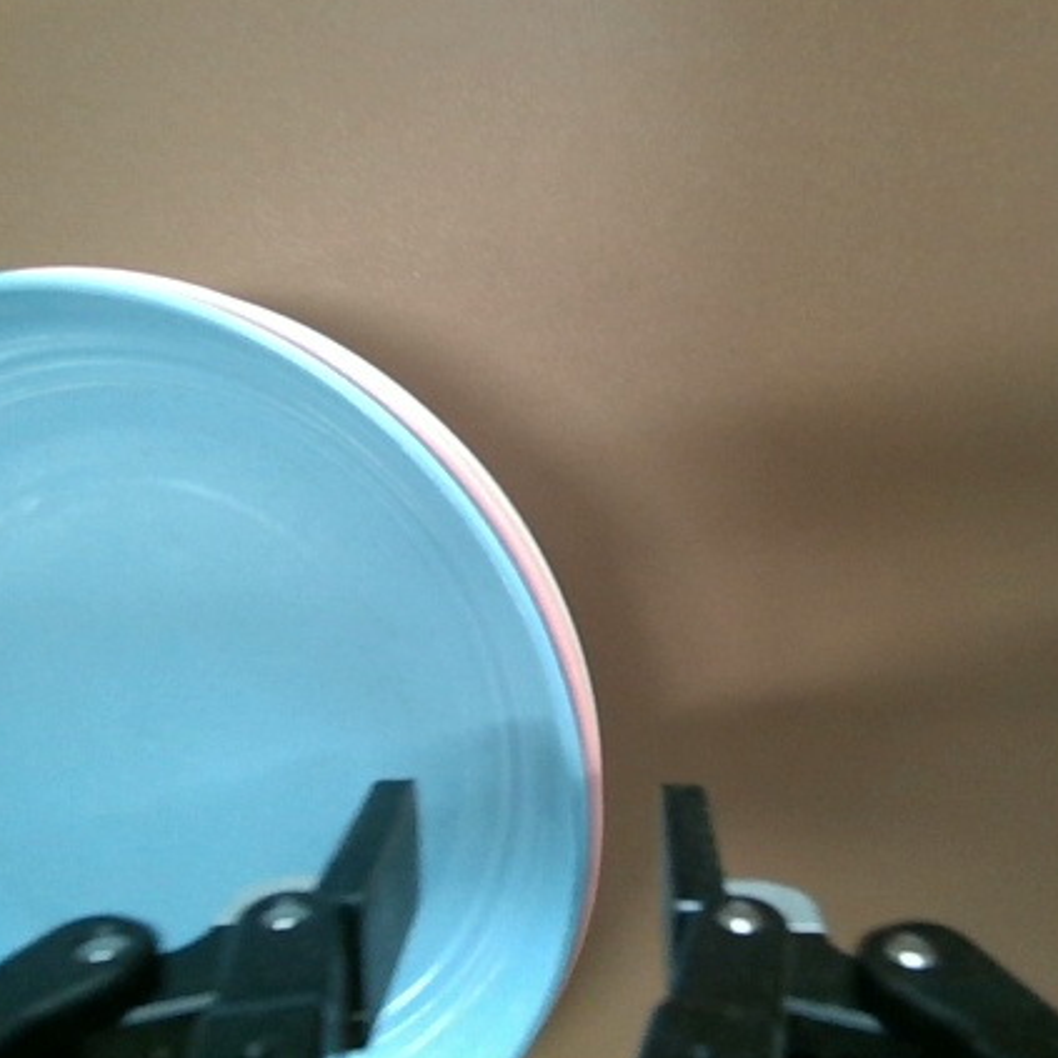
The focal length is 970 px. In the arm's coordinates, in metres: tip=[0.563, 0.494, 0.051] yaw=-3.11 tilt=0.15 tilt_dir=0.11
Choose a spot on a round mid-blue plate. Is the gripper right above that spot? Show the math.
Round mid-blue plate: at (146, 591)
Going straight down, the gripper lands at: (561, 796)
Error right in the picture ≈ -0.098 m
Error up in the picture ≈ 0.031 m
Picture right, in the arm's axes = (cos(yaw), sin(yaw)) = (cos(-3.11), sin(-3.11)) = (-1.000, -0.032)
Picture up, in the arm's axes = (-sin(yaw), cos(yaw)) = (0.032, -1.000)
Move = error right × picture right + error up × picture up = -0.098 × (-1.000, -0.032) + 0.031 × (0.032, -1.000) = (0.099, -0.028) m
Goal = tip + move = (0.563, 0.494) + (0.099, -0.028) = (0.662, 0.466) m
Distance to move = √(0.099² + (-0.028)²) = 0.103 m
Lined up (within 0.02 m)? 0.103 ≥ 0.02, so no
